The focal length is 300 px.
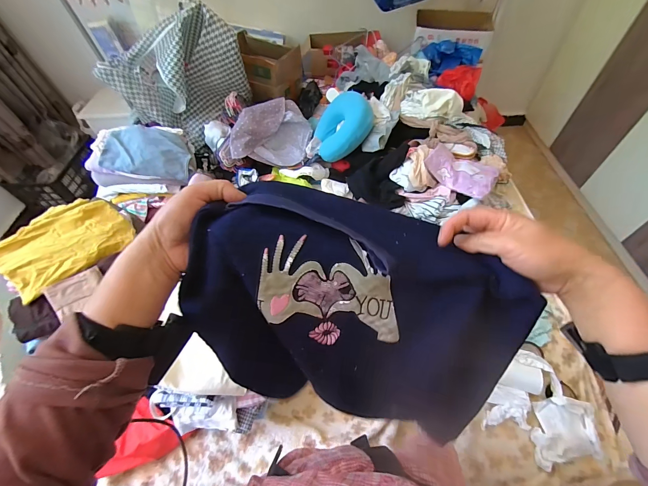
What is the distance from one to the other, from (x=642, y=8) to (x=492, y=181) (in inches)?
46.67

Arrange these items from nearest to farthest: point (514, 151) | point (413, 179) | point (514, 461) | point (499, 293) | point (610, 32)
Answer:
point (499, 293)
point (514, 461)
point (413, 179)
point (610, 32)
point (514, 151)

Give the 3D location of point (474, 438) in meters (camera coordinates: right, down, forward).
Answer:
(0.363, 0.473, 0.721)

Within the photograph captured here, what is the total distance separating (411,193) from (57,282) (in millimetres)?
1057

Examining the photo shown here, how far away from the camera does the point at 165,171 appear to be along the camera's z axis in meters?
1.052

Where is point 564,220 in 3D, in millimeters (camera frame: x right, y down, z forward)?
(1406, -129, 1747)

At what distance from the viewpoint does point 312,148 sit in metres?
1.265

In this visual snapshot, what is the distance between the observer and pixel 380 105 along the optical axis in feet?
3.985

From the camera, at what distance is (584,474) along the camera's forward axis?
0.692 meters

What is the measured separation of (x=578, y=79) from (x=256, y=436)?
229.5cm

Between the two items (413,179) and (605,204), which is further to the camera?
(605,204)

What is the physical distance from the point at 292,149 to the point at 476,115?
33.52 inches

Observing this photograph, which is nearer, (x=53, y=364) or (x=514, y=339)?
(x=53, y=364)

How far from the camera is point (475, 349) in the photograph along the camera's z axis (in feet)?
1.189

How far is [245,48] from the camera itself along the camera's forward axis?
145.0 centimetres

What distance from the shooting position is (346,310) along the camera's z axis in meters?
0.344

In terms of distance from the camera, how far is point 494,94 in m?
2.211

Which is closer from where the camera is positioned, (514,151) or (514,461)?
(514,461)

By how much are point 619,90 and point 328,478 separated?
2082mm

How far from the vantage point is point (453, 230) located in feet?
1.060

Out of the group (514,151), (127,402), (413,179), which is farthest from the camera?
(514,151)

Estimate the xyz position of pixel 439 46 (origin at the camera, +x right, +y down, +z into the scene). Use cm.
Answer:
(52.7, -89.6, 136.1)

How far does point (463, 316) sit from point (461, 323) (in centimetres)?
1.0
